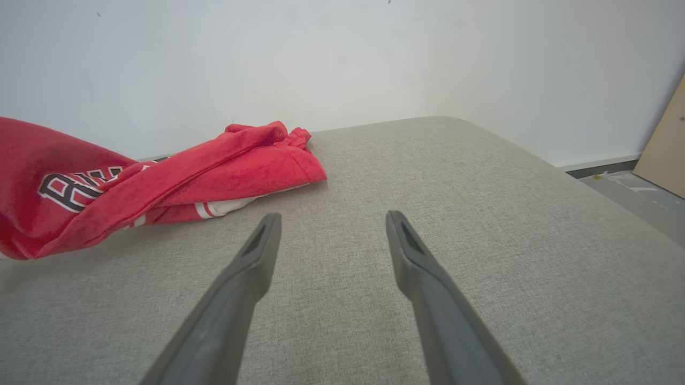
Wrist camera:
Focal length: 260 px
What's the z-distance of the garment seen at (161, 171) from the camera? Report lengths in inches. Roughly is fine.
Approx. 9 inches.

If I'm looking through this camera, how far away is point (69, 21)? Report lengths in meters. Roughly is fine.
Approx. 0.48 meters.

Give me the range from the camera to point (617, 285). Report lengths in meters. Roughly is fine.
Approx. 0.19 meters.

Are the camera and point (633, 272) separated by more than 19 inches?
No.

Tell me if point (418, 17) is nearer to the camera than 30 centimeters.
No.

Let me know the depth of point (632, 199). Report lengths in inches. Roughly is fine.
Approx. 29 inches.

